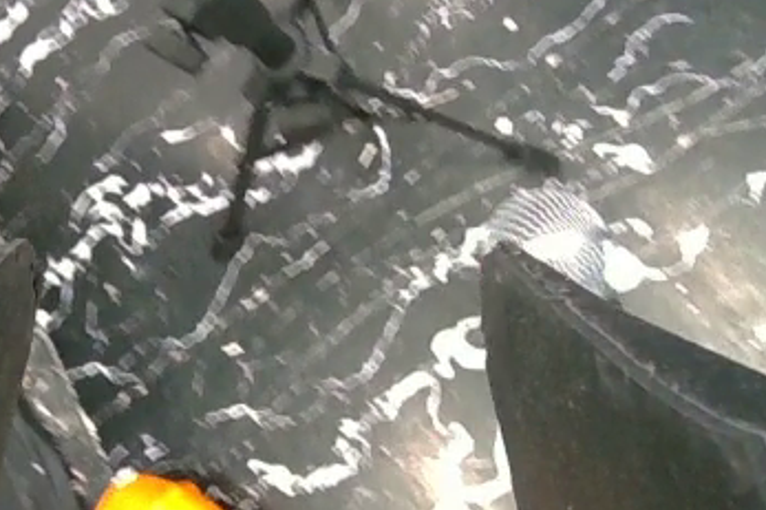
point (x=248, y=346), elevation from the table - 0.0 centimetres
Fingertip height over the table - 24.9 centimetres
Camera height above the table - 38.3 centimetres
